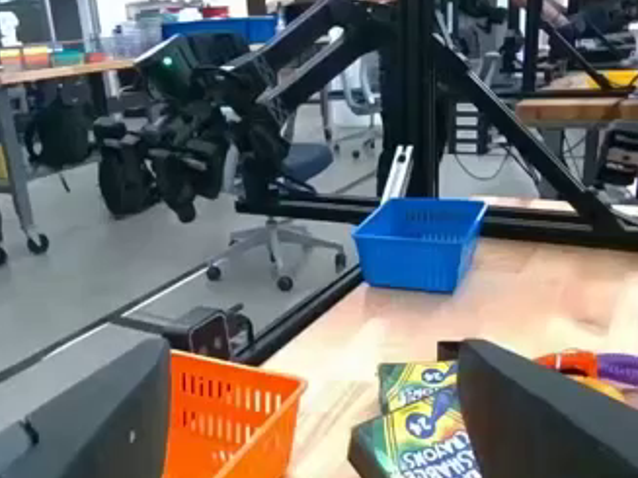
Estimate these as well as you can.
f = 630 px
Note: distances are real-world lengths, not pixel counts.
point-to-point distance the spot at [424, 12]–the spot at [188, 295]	90 inches
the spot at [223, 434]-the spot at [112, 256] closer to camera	The spot at [223, 434]
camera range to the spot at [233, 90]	35 inches
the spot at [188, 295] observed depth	112 inches
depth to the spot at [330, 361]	20 inches
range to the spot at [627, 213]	30 inches
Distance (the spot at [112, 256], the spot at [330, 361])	123 inches
